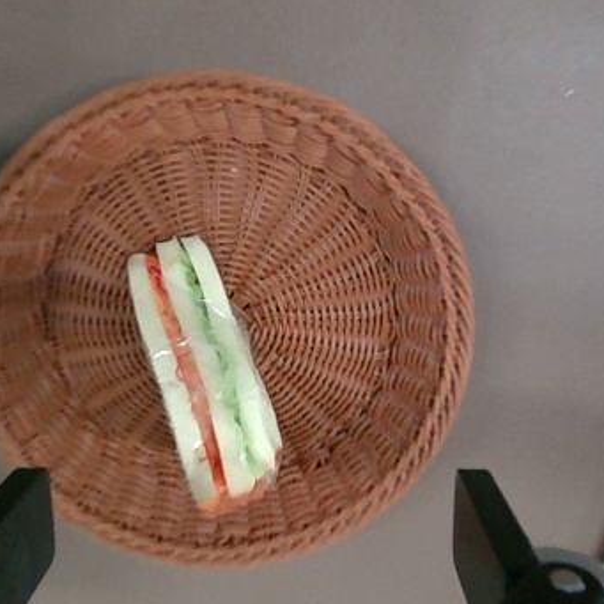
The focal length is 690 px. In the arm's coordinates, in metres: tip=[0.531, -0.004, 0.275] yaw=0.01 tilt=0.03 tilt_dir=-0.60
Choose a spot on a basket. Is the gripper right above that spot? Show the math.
Basket: pixel (333, 241)
Going straight down, the gripper lands at: (275, 266)
Error right in the picture ≈ 0.036 m
Error up in the picture ≈ 0.015 m
Picture right, in the arm's axes = (cos(yaw), sin(yaw)) = (cos(0.01), sin(0.01)) = (1.000, 0.010)
Picture up, in the arm's axes = (-sin(yaw), cos(yaw)) = (-0.010, 1.000)
Move = error right · picture right + error up · picture up = 0.036 · (1.000, 0.010) + 0.015 · (-0.010, 1.000) = (0.036, 0.015) m
Target = tip + move = (0.531, -0.004) + (0.036, 0.015) = (0.567, 0.011) m
Length of the move = √(0.036² + 0.015²) = 0.039 m
Lined up (within 0.02 m)? 0.039 ≥ 0.02, so no
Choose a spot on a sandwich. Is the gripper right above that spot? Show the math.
Sandwich: pixel (216, 399)
Going straight down, the gripper lands at: (275, 266)
Error right in the picture ≈ -0.030 m
Error up in the picture ≈ -0.054 m
Picture right, in the arm's axes = (cos(yaw), sin(yaw)) = (cos(0.01), sin(0.01)) = (1.000, 0.010)
Picture up, in the arm's axes = (-sin(yaw), cos(yaw)) = (-0.010, 1.000)
Move = error right · picture right + error up · picture up = -0.030 · (1.000, 0.010) + (-0.054) · (-0.010, 1.000) = (-0.029, -0.054) m
Target = tip + move = (0.531, -0.004) + (-0.029, -0.054) = (0.502, -0.058) m
Length of the move = √((-0.029)² + (-0.054)²) = 0.061 m
Lined up (within 0.02 m)? 0.061 ≥ 0.02, so no
